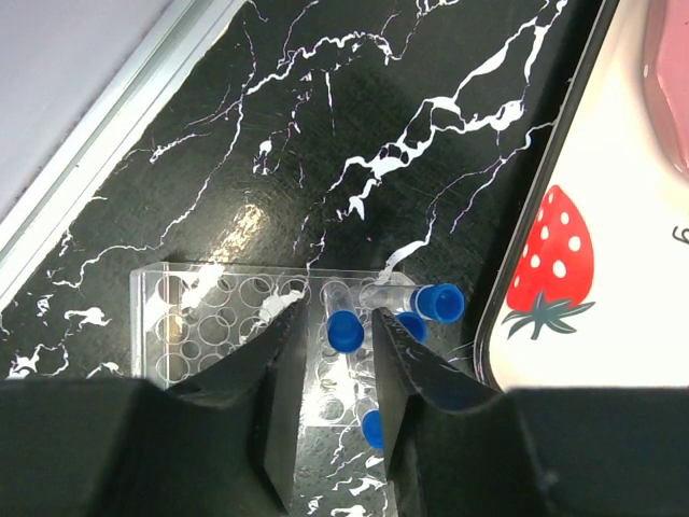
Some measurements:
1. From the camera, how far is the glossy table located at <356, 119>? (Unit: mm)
221
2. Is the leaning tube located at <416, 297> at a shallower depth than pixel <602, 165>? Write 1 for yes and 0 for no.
1
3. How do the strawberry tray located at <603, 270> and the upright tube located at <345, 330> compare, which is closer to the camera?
upright tube
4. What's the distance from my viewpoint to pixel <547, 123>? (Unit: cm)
22.8
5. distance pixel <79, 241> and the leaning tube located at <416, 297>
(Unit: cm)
18.2
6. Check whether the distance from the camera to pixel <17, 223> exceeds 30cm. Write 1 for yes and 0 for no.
0
